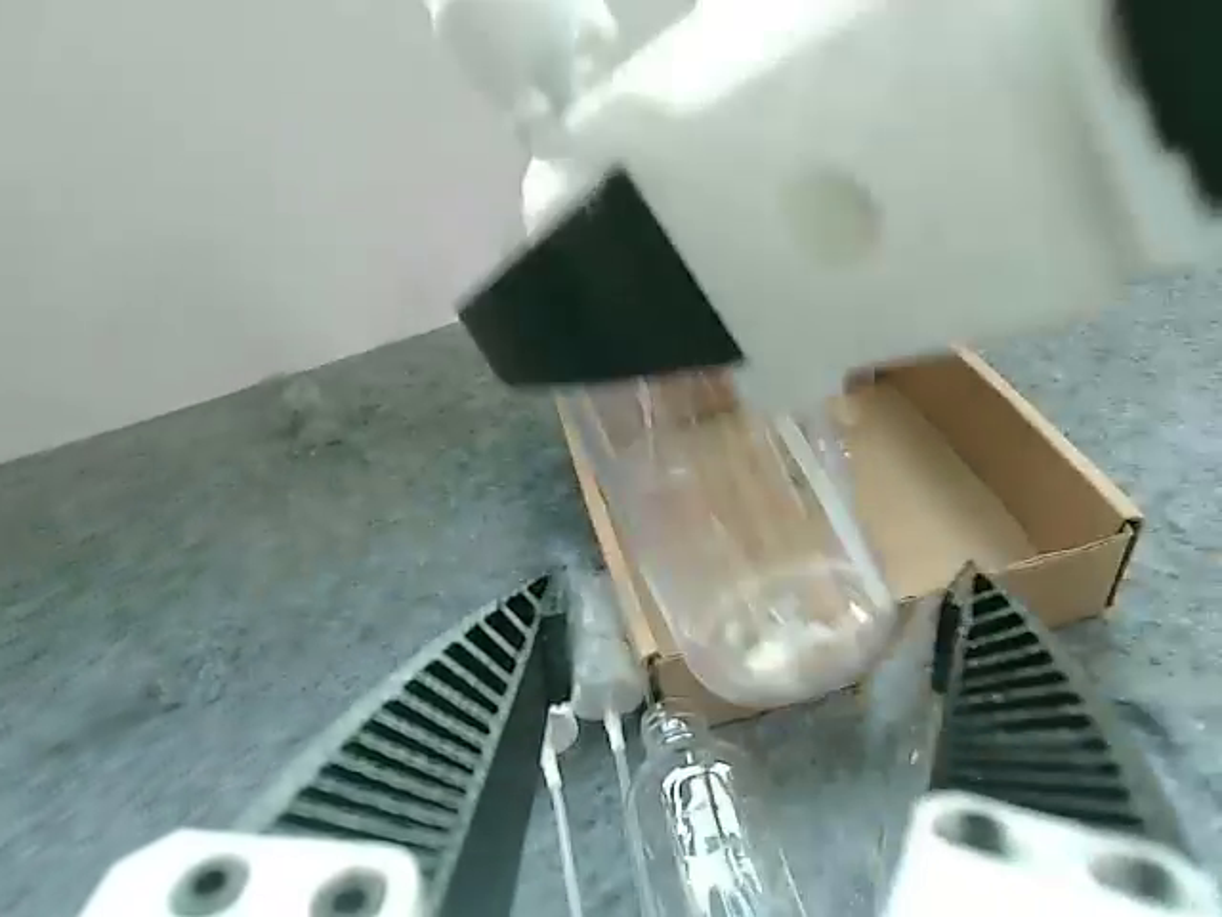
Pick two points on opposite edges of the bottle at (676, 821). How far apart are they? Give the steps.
Physical span: about 4.0 cm
Endpoints: (629, 831), (765, 803)
Span in pixels = sqrt((765 - 629)^2 + (831 - 803)^2) = 139 px
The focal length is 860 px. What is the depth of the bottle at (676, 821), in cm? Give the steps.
Distance = focal length * physical span / span in pixels = 860 * 4.0 / 139 = 24.7 cm
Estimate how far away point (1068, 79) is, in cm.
6.0
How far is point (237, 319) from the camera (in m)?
0.444
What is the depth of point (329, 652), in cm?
31.3
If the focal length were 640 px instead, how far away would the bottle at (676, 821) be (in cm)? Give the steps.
Distance = focal length * physical span / span in pixels = 640 * 4.0 / 139 = 18.4 cm
